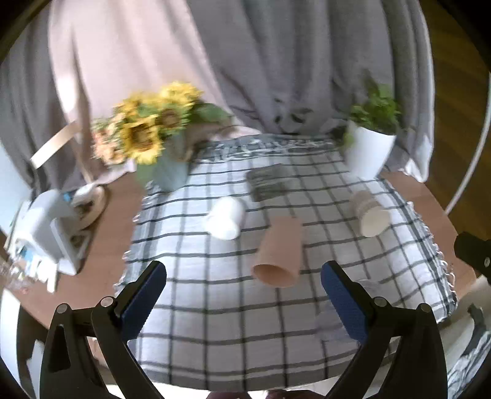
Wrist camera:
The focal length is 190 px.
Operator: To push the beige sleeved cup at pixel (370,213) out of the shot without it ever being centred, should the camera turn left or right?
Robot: left
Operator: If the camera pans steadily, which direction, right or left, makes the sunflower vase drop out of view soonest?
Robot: right
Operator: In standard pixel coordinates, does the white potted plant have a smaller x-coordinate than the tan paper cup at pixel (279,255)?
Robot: no
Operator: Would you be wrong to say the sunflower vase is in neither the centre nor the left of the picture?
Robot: yes
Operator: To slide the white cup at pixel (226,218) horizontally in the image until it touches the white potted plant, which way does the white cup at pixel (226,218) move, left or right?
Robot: right
